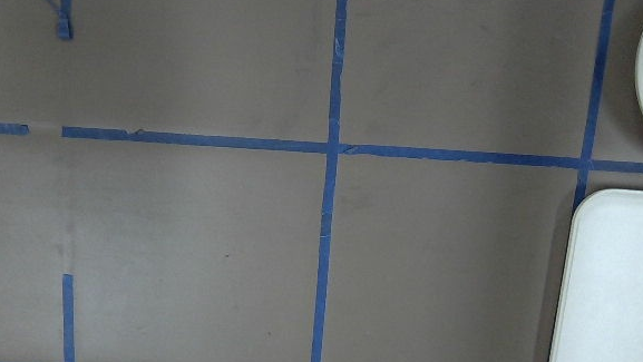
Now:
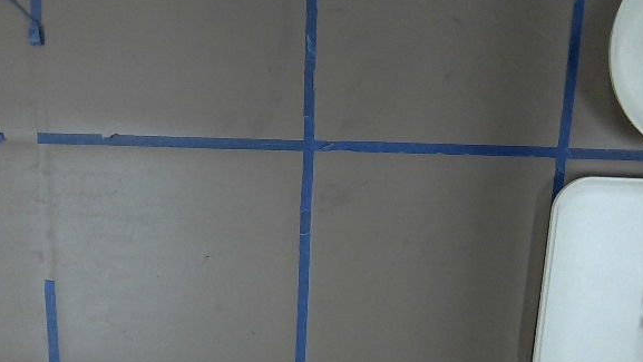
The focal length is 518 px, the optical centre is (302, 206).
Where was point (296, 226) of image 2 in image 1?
[317, 228]
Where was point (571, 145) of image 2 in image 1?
[593, 157]
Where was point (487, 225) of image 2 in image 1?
[507, 234]
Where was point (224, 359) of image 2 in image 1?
[239, 359]
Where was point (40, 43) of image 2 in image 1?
[69, 38]
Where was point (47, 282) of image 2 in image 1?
[65, 276]
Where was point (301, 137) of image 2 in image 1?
[325, 140]
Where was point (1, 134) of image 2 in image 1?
[26, 126]
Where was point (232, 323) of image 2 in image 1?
[248, 323]
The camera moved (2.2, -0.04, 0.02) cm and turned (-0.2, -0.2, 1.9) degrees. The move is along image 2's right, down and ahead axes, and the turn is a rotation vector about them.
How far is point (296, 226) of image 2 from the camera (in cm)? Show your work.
Same point in image 1: (317, 228)
Lens distortion: small
Without the rotation = (317, 228) rotated by (0.2, 0.2, -1.9) degrees = (319, 226)
Disparity in x = 319 - 296 = 23 px
Pixels from centre = 319 - 302 = 17 px
Depth = (focal length * move right - pixels from centre * move ahead) / disparity = (518 * 2.2 - 17 * 0.02) / 23 = (1139.6 - 0.34) / 23 = 1139.26 / 23 = 49.5 cm
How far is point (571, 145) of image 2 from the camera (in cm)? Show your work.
Same point in image 1: (593, 157)
Lens distortion: small
Without the rotation = (593, 157) rotated by (0.2, 0.2, -1.9) degrees = (594, 145)
Disparity in x = 594 - 571 = 23 px
Pixels from centre = 594 - 302 = 292 px
Depth = (focal length * move right - pixels from centre * move ahead) / disparity = (518 * 2.2 - 292 * 0.02) / 23 = (1139.6 - 5.84) / 23 = 1133.76 / 23 = 49.3 cm
